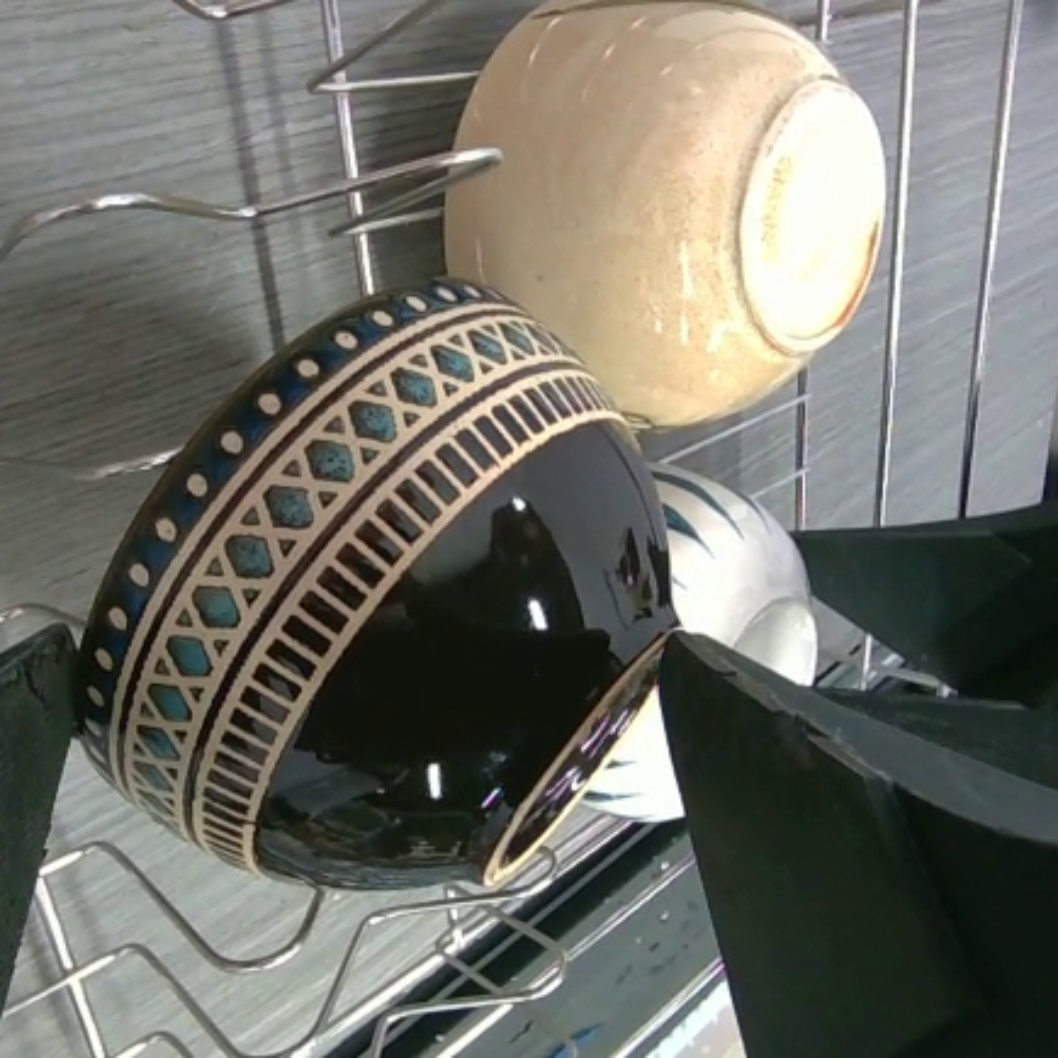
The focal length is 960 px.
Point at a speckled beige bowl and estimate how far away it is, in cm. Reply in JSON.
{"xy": [653, 193], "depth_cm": 18.9}
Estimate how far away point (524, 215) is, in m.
0.208
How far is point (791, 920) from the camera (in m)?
0.104
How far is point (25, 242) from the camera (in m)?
0.200
